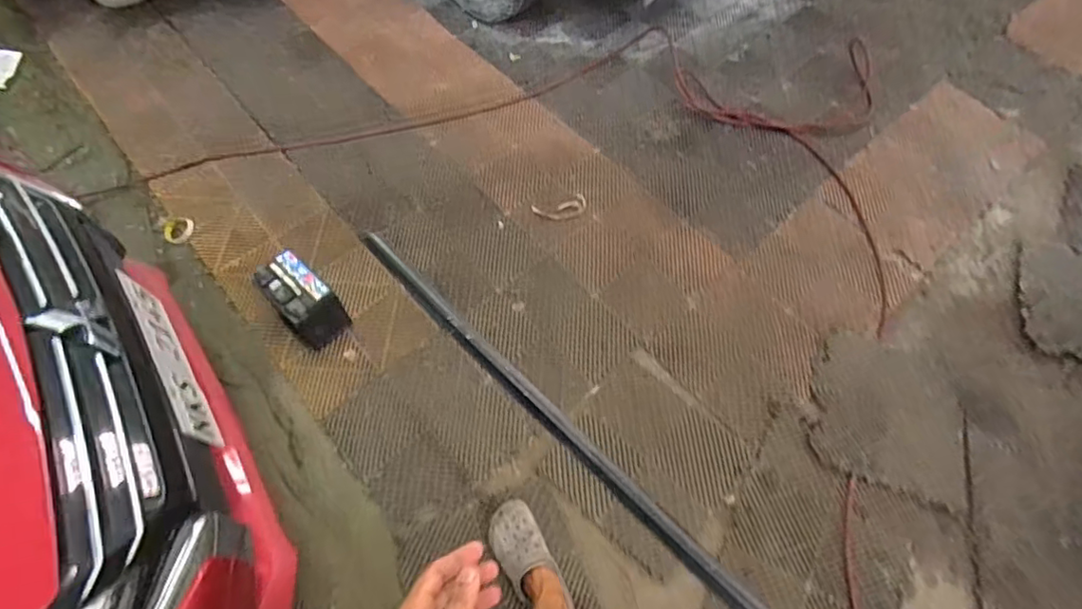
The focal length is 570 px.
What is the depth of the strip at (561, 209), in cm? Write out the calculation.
Edge pixels: (534, 214), (586, 200)
Actual size ≈ 17.3 cm
Size in pixels = √((586 - 534)² + (214 - 200)²) = 54 px
Distance from the camera = focal length × actual size / size in pixels = 570 × 17.3 / 54 = 182.6 cm
